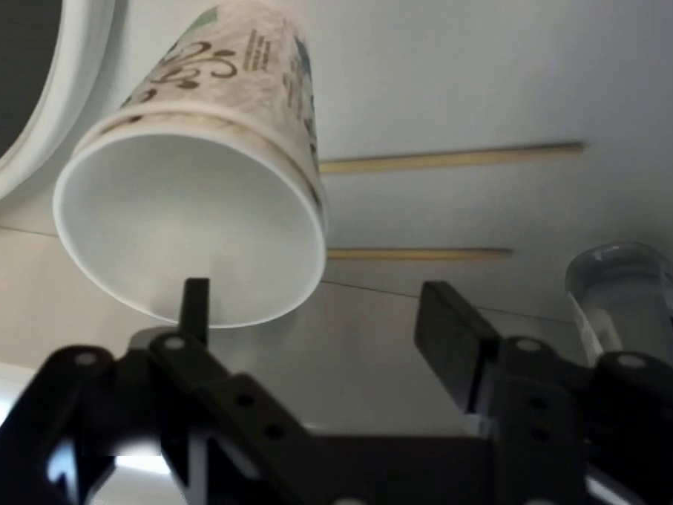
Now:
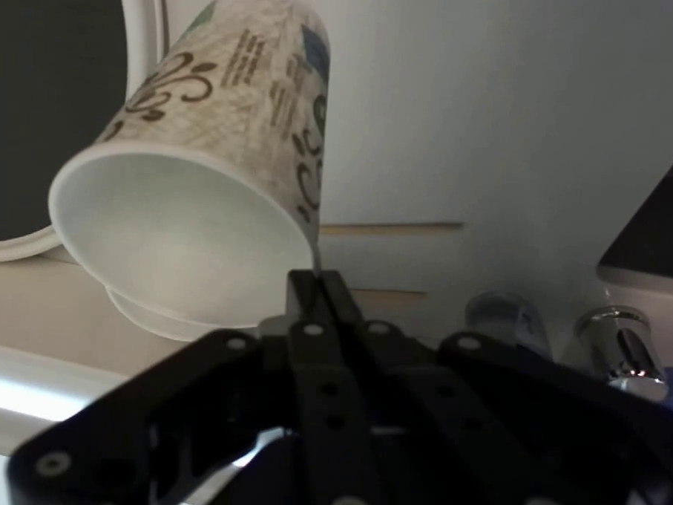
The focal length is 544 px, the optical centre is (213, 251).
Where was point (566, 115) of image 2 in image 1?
out of view
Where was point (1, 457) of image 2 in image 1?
out of view
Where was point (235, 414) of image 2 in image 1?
on the gripper
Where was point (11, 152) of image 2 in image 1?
out of view
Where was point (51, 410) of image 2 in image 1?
out of view
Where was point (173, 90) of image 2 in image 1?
moved
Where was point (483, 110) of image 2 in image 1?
out of view
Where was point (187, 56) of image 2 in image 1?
moved
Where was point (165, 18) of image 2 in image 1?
out of view
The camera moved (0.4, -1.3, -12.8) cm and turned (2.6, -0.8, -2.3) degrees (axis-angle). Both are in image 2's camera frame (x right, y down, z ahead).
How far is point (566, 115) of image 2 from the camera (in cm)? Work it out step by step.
Match in image 1: out of view, so can't triangulate
Depth by eye: about 31.4 cm
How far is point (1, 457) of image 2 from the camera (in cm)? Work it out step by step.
Match in image 1: out of view, so can't triangulate
Depth by eye: about 46.1 cm
